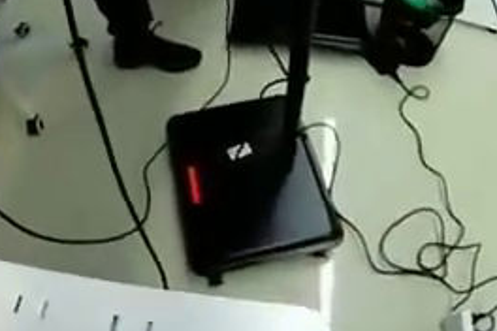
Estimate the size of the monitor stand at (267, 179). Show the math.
Real size: about 35.3 cm
Edge pixels: (179, 204), (319, 165)
Size in pixels = sqrt((319 - 179)^2 + (204 - 165)^2) = 145 px
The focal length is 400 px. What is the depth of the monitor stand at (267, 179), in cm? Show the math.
Distance from the camera = focal length * real size / size in pixels = 400 * 35.3 / 145 = 97.4 cm
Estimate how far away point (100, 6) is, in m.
1.03
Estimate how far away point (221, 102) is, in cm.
114.3
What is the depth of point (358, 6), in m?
1.21
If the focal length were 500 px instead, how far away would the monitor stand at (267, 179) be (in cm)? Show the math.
Distance from the camera = focal length * real size / size in pixels = 500 * 35.3 / 145 = 121.7 cm
